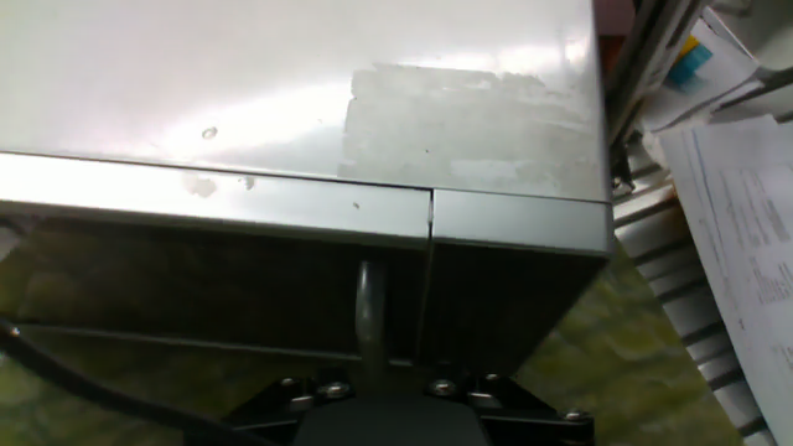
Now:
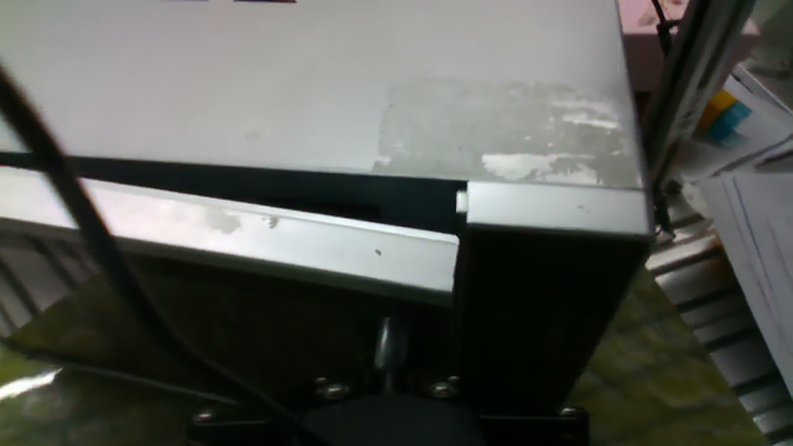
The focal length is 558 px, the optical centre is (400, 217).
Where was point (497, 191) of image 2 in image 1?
[463, 202]
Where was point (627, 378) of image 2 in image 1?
[584, 332]
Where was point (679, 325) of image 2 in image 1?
[635, 277]
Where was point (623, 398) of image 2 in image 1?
[581, 351]
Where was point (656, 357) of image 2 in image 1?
[611, 310]
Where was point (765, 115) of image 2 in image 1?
[724, 57]
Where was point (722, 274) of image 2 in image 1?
[678, 225]
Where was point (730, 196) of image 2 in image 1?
[689, 150]
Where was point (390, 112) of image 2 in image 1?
[350, 110]
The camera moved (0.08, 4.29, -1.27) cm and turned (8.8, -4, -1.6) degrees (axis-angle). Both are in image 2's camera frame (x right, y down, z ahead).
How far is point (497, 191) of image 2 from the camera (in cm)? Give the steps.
Match in image 1: (463, 202)
Lens distortion: small
Without the rotation = (463, 202) rotated by (-8.8, 4, 1.6) degrees = (503, 291)
Shift in y = 291 − 191 = 100 px
Pixels from centre = 291 − 217 = 74 px
Depth = (focal length × move down − pixels from centre × move ahead) / shift = (558 × 4.29 − 74 × (-1.27)) / 100 = (2393.82 − (-93.98)) / 100 = 2487.8 / 100 = 24.9 cm
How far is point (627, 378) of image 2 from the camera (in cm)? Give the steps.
Match in image 1: (584, 332)
Lens distortion: small
Without the rotation = (584, 332) rotated by (-8.8, 4, 1.6) degrees = (633, 436)
Shift in y = 436 − 378 = 58 px
Pixels from centre = 436 − 217 = 219 px
Depth = (focal length × move down − pixels from centre × move ahead) / shift = (558 × 4.29 − 219 × (-1.27)) / 58 = (2393.82 − (-278.13)) / 58 = 2671.95 / 58 = 46.1 cm
